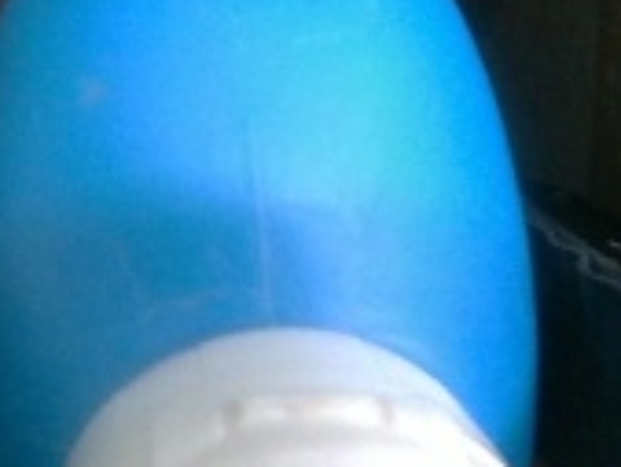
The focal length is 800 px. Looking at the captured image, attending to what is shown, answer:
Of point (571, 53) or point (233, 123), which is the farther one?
point (571, 53)

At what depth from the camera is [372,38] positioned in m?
0.071

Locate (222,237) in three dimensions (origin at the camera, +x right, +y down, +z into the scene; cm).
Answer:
(-0.7, 0.0, 6.5)

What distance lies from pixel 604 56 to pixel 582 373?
0.128ft

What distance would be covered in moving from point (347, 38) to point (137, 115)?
0.019 m

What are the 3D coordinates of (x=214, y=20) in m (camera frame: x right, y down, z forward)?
(-0.008, -0.018, 0.067)

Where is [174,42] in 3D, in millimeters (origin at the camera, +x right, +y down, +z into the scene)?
(-12, -16, 67)

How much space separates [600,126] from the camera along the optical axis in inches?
3.54

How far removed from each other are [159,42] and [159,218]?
0.015m

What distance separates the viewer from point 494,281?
75 mm

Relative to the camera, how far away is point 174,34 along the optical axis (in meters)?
0.067

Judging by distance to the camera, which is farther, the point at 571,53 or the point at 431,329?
the point at 571,53

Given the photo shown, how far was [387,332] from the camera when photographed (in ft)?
0.224

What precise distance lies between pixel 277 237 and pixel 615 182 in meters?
0.041

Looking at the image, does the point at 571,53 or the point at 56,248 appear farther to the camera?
the point at 571,53

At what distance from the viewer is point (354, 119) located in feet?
0.226

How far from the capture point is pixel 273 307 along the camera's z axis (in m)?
0.065

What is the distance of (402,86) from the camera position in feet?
0.236

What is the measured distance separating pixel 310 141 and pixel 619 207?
0.123 feet

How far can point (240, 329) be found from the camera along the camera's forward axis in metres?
0.065
